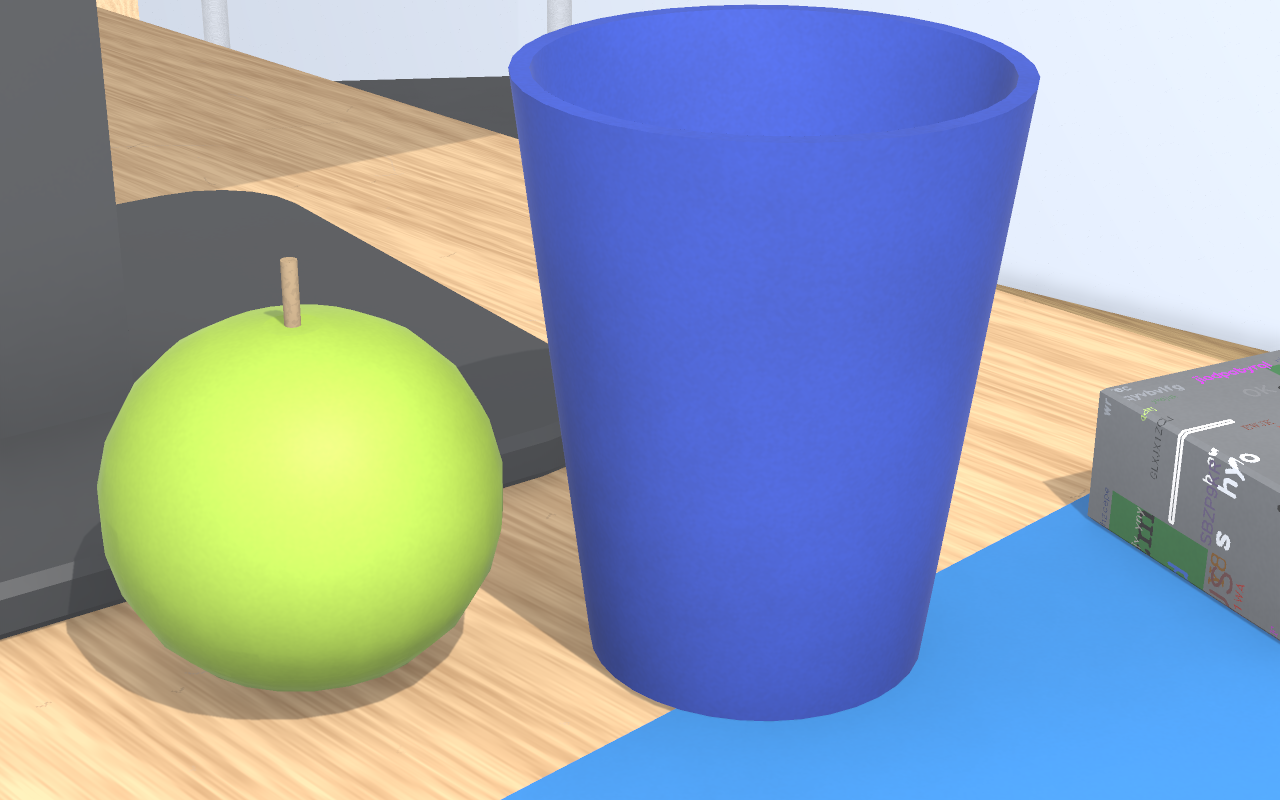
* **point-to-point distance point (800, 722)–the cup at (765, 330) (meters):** 0.067
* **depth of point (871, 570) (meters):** 0.311
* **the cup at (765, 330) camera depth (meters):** 0.286
